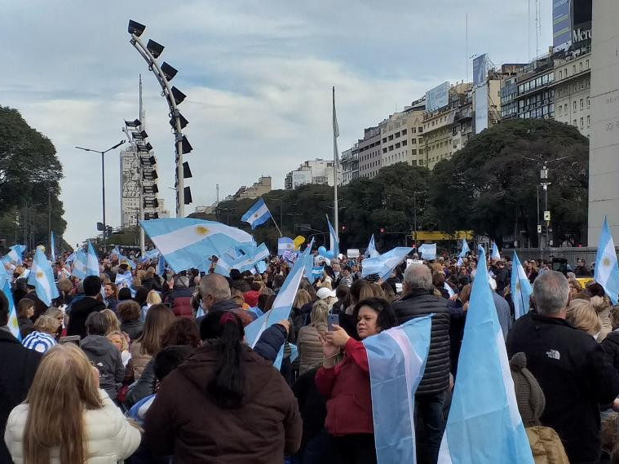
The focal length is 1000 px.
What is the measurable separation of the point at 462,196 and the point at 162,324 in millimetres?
65745

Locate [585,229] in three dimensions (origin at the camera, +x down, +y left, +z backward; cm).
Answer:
(-15, -1737, -6238)

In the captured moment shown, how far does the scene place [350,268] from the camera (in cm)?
2592

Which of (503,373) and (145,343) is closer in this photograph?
(503,373)

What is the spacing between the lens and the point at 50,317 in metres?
7.92

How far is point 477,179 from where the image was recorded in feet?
221

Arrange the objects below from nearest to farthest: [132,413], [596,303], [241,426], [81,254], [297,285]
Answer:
[241,426], [132,413], [297,285], [596,303], [81,254]

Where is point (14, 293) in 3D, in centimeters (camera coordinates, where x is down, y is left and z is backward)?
(79, 379, -1288)

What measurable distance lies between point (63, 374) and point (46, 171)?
73.4 metres

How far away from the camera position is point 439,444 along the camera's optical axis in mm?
6669

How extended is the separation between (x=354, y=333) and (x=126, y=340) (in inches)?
73.2

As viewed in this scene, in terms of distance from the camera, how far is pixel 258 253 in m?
19.3

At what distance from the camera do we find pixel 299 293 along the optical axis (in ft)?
34.3

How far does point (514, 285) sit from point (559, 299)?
26.0 ft

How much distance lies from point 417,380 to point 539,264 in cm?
2615

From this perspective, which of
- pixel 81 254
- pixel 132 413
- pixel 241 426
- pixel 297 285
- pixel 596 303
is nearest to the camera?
pixel 241 426

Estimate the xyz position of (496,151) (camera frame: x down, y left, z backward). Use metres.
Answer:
(-5.57, -12.88, -68.59)

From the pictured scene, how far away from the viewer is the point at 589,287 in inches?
486

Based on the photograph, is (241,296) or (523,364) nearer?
(523,364)

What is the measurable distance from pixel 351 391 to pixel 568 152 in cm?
5877

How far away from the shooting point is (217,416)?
13.9ft

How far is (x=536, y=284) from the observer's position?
613 centimetres

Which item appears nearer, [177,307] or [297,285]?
[297,285]
